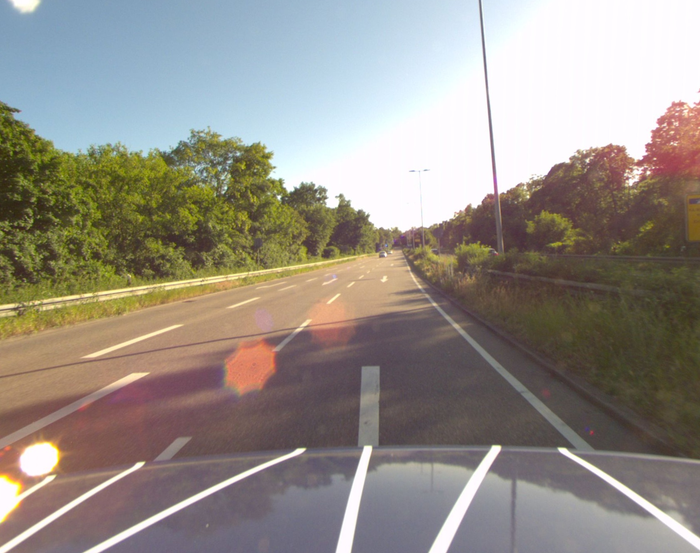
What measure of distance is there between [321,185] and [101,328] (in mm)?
60347

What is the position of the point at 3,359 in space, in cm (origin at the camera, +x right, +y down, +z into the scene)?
(-679, 160, 795)

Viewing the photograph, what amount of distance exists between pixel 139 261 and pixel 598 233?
37286 millimetres

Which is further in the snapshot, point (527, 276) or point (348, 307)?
point (348, 307)

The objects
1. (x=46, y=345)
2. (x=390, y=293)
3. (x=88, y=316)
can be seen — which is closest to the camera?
(x=46, y=345)

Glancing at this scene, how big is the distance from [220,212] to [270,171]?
1143cm

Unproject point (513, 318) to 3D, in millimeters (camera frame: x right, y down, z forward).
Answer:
(3276, 833, 7466)

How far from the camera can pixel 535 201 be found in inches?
2706

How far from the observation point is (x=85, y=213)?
1719cm

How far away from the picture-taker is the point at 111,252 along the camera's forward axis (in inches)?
857

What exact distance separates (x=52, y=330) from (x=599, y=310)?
12808 mm

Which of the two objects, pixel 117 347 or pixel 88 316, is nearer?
pixel 117 347

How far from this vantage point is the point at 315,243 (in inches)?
2461

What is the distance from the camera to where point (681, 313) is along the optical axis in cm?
473

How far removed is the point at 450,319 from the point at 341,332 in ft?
8.63

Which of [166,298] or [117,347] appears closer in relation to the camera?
[117,347]

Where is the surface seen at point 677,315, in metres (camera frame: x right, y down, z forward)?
(4.20, 0.50, 4.68)

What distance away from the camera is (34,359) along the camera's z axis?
7.64 metres

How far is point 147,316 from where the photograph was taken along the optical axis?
43.0 feet

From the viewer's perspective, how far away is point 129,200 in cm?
2234

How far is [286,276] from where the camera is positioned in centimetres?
3169

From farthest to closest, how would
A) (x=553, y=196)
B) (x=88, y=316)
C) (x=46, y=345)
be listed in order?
1. (x=553, y=196)
2. (x=88, y=316)
3. (x=46, y=345)

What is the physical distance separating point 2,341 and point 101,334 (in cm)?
186
